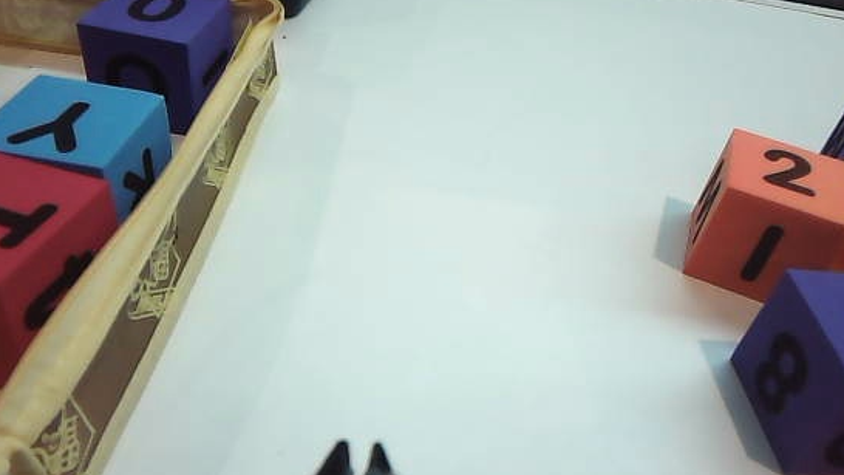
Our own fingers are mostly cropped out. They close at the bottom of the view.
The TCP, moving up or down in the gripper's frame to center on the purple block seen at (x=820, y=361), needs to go 77 mm down.
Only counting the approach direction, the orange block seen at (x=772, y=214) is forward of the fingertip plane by 177 mm.
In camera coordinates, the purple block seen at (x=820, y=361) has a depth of 224 mm.
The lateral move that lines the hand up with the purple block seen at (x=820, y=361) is 133 mm right.
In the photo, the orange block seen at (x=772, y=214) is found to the right of the gripper.
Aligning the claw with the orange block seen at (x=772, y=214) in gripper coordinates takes 145 mm right and 65 mm down.
